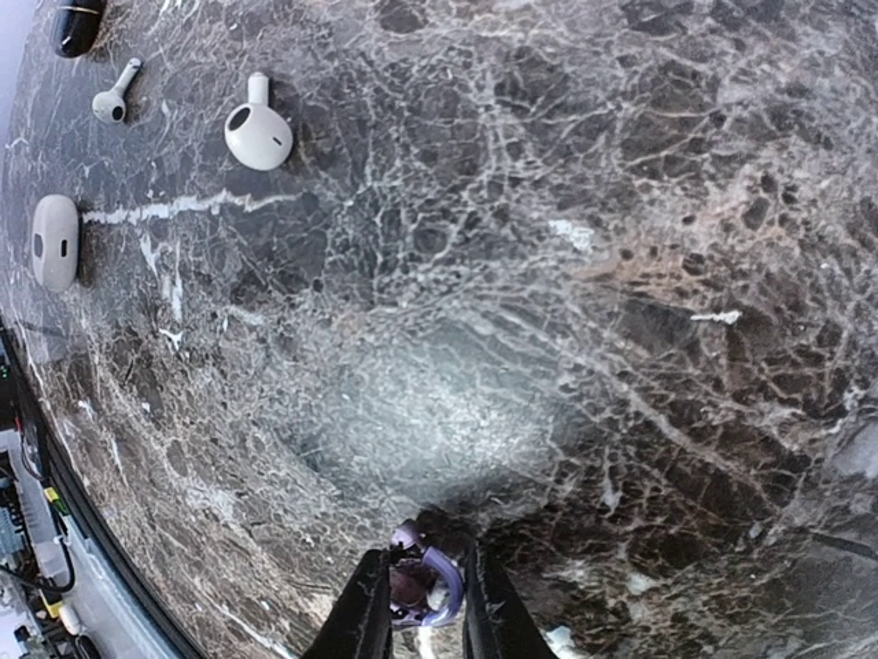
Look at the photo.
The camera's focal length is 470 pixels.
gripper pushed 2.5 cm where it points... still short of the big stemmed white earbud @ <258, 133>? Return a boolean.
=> true
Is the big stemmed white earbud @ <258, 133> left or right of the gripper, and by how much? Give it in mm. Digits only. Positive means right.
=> -41
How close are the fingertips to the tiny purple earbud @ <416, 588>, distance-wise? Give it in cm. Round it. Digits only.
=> 1
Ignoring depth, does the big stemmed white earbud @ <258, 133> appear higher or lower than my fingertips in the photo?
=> higher
